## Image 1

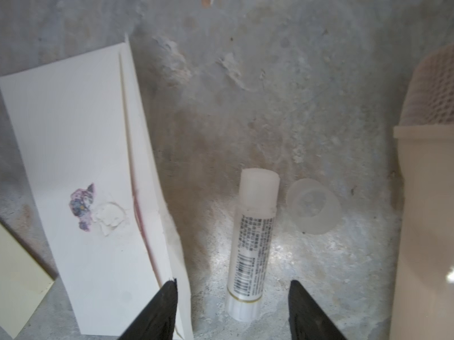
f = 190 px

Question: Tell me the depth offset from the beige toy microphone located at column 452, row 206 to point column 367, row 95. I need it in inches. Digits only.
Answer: 1.2

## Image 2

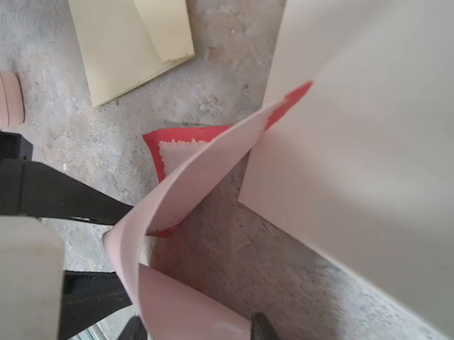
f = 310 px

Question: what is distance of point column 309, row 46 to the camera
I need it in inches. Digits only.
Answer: 4.3

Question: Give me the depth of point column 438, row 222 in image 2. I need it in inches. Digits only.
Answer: 3.8

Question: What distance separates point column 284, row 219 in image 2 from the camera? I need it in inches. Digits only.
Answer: 5.1

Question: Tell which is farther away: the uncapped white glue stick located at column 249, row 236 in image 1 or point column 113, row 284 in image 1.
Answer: point column 113, row 284 in image 1

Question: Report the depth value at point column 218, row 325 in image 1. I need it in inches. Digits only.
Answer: 6.0

